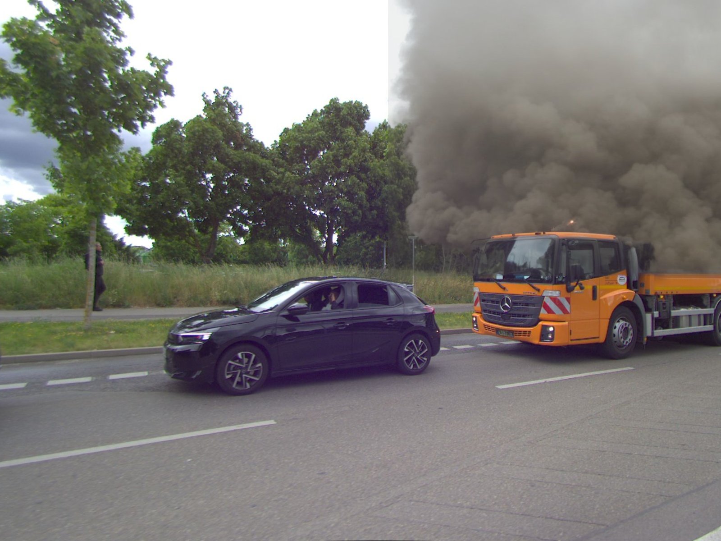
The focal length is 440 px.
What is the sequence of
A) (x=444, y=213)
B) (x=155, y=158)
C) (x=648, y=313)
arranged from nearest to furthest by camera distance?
(x=648, y=313) → (x=155, y=158) → (x=444, y=213)

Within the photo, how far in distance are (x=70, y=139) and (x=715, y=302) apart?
1444 cm

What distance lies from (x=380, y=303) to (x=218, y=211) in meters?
15.3

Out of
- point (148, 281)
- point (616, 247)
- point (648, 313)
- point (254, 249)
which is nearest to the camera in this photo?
point (616, 247)

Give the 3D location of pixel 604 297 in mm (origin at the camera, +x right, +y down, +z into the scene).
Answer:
(4432, 474, 7861)

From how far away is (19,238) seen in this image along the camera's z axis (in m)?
58.0

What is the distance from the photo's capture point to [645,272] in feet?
27.8

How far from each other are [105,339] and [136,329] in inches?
41.8

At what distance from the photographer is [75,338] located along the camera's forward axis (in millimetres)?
8242

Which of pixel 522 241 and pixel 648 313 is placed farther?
pixel 522 241

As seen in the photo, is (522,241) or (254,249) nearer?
(522,241)

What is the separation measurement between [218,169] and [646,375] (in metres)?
16.5

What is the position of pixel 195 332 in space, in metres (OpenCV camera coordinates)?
(-1.97, 0.71, 5.42)

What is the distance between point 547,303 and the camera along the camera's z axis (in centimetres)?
752

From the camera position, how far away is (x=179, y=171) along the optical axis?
715 inches

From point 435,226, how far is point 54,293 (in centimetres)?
2059

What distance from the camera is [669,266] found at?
9.05 meters

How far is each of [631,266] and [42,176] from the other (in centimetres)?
1687

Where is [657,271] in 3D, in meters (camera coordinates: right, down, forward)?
(6.13, 0.02, 8.86)

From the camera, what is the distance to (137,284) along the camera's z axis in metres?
14.5

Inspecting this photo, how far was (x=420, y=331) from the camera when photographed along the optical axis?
6.85 metres

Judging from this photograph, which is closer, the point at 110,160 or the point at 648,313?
the point at 648,313

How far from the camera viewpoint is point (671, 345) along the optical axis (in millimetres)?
9195
